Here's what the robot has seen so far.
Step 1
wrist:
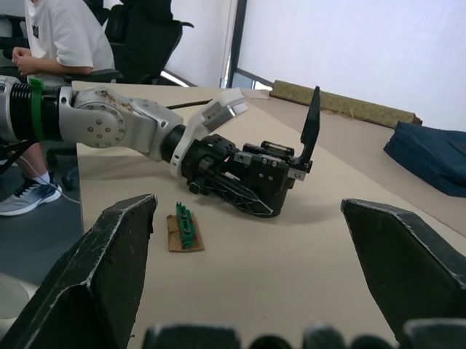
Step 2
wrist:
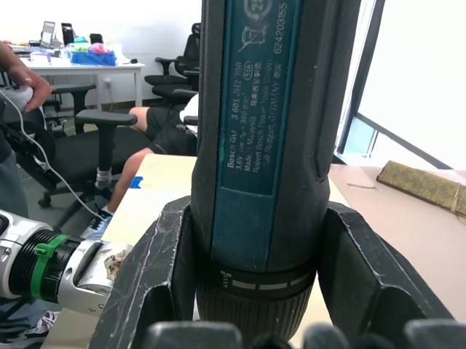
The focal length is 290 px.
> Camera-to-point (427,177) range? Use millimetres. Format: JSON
{"estimate_mm": 558}
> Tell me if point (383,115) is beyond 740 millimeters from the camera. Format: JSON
{"estimate": true}
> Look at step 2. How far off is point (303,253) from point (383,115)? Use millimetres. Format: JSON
{"estimate_mm": 1371}
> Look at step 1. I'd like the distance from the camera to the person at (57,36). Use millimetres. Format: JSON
{"estimate_mm": 1149}
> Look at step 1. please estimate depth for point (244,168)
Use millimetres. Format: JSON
{"estimate_mm": 294}
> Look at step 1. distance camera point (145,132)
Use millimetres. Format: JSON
{"estimate_mm": 318}
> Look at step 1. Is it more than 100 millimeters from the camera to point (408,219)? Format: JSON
{"estimate": false}
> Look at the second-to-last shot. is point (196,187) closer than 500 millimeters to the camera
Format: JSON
{"estimate": true}
